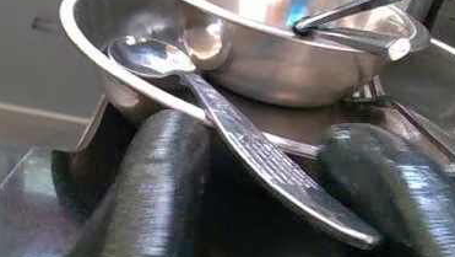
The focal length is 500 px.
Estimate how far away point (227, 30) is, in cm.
18.4
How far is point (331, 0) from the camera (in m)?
0.248
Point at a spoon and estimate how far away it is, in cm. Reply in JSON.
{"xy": [151, 59], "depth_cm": 20.0}
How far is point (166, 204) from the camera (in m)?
0.066
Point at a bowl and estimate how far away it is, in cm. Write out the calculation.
Location: (249, 38)
Endpoints: (177, 10), (385, 64)
Apparent size = √((385 - 177)² + (64 - 10)²) = 215 px
True size ≈ 8.4 cm
Depth = focal length · true size / apparent size = 500 · 8.4 / 215 = 19.5 cm
